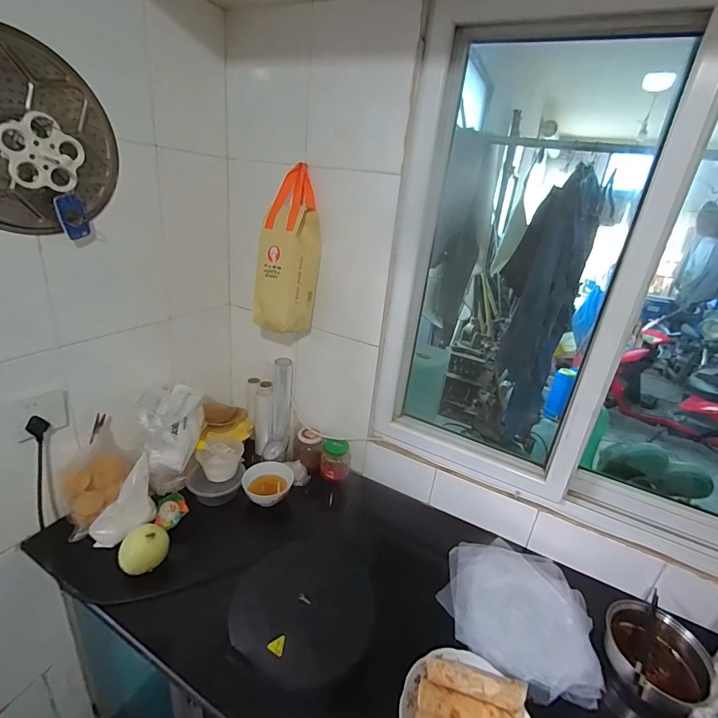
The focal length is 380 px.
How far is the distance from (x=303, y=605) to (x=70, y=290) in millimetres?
784

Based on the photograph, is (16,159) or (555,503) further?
(555,503)

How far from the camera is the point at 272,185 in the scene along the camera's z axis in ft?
3.727

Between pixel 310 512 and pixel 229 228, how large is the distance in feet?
2.812

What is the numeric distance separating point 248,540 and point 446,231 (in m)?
1.336

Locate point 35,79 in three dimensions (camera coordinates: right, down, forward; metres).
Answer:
(-0.552, -0.480, 0.641)

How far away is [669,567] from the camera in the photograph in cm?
80.8

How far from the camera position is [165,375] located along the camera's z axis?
3.429ft

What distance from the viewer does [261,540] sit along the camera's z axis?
1.043 meters

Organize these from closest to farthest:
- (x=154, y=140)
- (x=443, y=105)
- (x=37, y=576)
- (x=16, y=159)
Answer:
(x=16, y=159)
(x=443, y=105)
(x=154, y=140)
(x=37, y=576)

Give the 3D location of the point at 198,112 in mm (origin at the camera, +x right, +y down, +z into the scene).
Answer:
(-395, -614, 924)

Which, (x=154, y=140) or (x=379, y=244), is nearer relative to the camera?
(x=154, y=140)

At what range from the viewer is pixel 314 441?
1111mm

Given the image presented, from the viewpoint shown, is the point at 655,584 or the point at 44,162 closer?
the point at 44,162

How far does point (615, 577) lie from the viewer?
2.973 feet

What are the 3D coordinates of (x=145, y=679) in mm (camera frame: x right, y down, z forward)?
(-716, 1074, 1340)

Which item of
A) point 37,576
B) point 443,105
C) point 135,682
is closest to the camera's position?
point 443,105

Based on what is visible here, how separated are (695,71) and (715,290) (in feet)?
3.181

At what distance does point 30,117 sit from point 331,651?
1.014 m

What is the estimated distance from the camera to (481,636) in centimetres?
75.6

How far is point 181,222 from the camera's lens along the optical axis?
97.6cm

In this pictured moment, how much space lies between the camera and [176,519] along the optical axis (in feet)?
3.035

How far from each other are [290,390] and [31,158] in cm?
75.8
